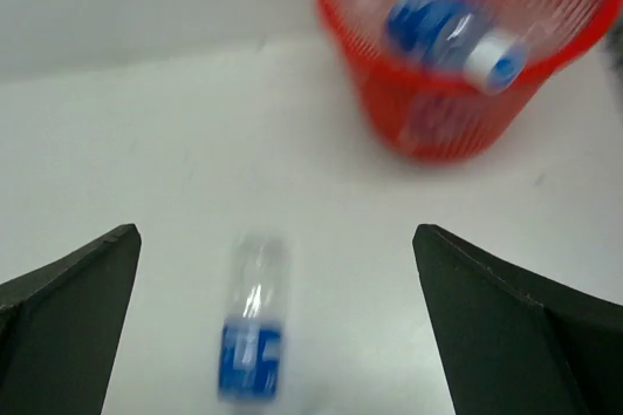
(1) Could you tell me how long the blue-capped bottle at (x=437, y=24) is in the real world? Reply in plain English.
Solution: Around 113 mm, longest side.
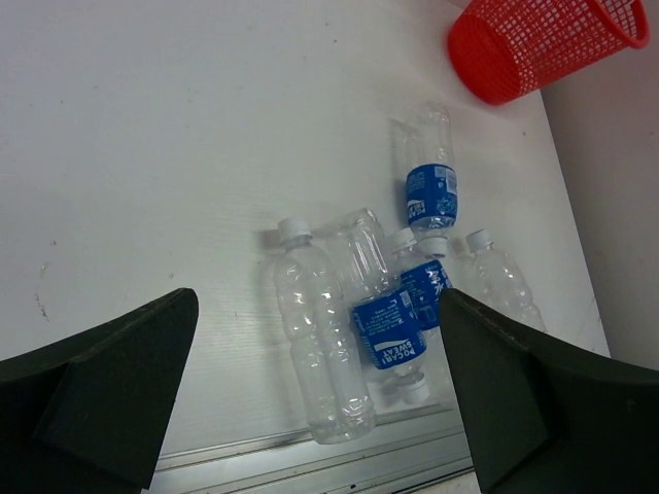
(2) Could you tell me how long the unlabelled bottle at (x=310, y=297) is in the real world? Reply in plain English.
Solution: Around 208 mm, longest side.
